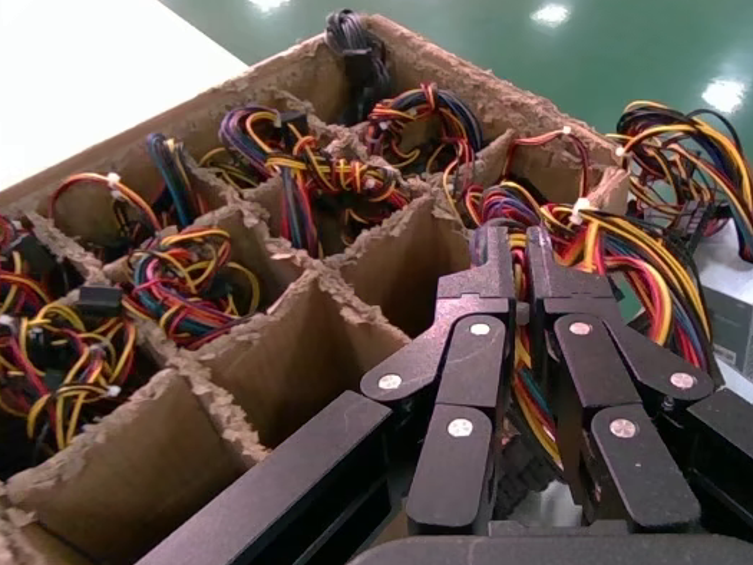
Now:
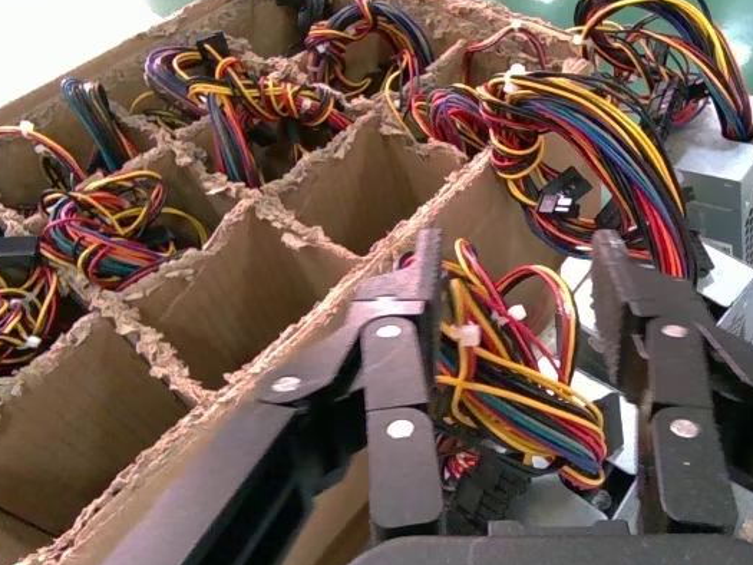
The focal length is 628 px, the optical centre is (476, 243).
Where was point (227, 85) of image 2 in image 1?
[303, 161]
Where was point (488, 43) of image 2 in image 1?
[536, 140]
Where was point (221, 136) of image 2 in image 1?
[290, 206]
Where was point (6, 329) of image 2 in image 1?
[91, 378]
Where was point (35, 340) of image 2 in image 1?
[115, 390]
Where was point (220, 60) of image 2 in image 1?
[299, 138]
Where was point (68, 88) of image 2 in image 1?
[154, 144]
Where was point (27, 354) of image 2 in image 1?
[108, 403]
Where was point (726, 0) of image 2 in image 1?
[723, 56]
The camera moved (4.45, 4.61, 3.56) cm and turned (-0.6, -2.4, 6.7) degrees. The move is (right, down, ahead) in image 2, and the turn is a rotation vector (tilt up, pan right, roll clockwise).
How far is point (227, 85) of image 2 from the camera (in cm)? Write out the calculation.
In image 1: (303, 161)
Lens distortion: small
Corrected for the turn = (303, 161) rotated by (0.6, 2.4, -6.7) degrees = (322, 174)
Disparity in x = 322 - 227 = 95 px
Pixels from centre = 322 - 476 = -154 px
Depth = (focal length * move right - pixels from centre * move ahead) / disparity = (628 * 4.45 - (-154) * 3.56) / 95 = (2794.6 - (-548.24)) / 95 = 3342.84 / 95 = 35.2 cm
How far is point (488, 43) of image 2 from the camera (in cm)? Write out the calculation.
In image 1: (536, 140)
Lens distortion: small
Corrected for the turn = (536, 140) rotated by (0.6, 2.4, -6.7) degrees = (550, 125)
Disparity in y = 125 - 43 = 82 px
Pixels from centre = 125 - 243 = -118 px
Depth = (focal length * move down - pixels from centre * move ahead) / disparity = (628 * 4.61 - (-118) * 3.56) / 82 = (2895.08 - (-420.08)) / 82 = 3315.16 / 82 = 40.4 cm
